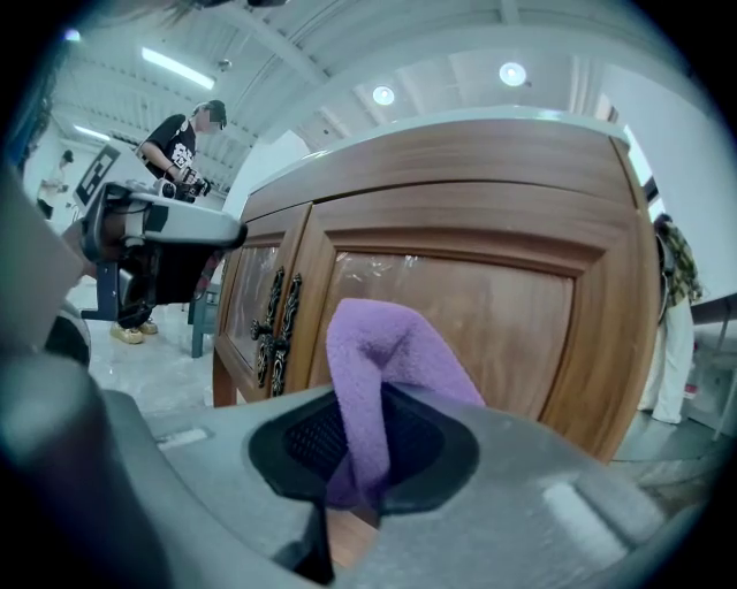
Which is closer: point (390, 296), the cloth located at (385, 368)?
cloth located at (385, 368)
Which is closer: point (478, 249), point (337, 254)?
point (478, 249)
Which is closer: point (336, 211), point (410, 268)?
point (410, 268)
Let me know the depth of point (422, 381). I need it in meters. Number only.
0.087
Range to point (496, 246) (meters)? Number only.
0.079
